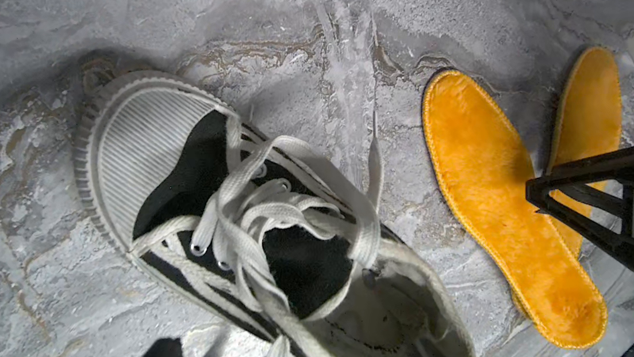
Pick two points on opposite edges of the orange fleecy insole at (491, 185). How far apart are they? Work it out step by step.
True size ~ 23.5 cm
Endpoints: (435, 75), (575, 347)
Size in the image = sqrt((575 - 435)**2 + (347 - 75)**2) = 306 px
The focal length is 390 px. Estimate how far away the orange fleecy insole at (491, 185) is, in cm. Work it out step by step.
Depth = focal length * true size / size in the image = 390 * 23.5 / 306 = 30.0 cm
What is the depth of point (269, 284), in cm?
16.4
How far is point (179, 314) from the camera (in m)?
0.228
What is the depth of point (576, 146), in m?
0.336
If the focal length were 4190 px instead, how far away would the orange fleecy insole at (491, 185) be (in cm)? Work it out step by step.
Depth = focal length * true size / size in the image = 4190 * 23.5 / 306 = 321.8 cm
